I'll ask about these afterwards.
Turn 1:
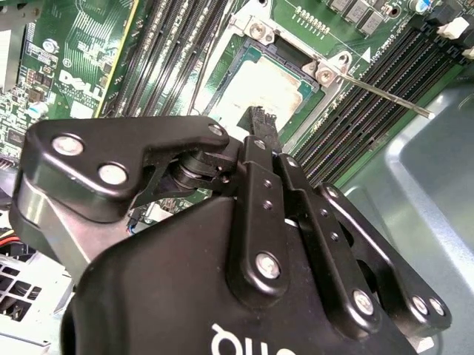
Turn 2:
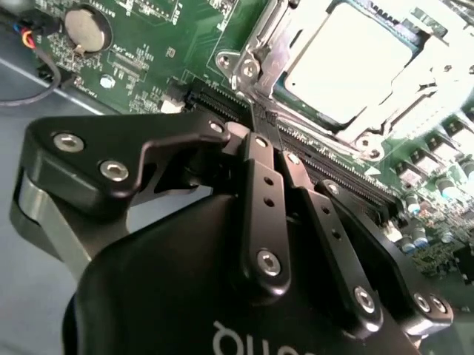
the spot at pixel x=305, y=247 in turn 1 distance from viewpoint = 3.7 inches
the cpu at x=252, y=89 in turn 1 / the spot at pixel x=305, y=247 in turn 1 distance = 4.4 inches
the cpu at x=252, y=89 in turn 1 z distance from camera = 6.9 inches
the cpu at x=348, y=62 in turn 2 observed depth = 5.0 inches
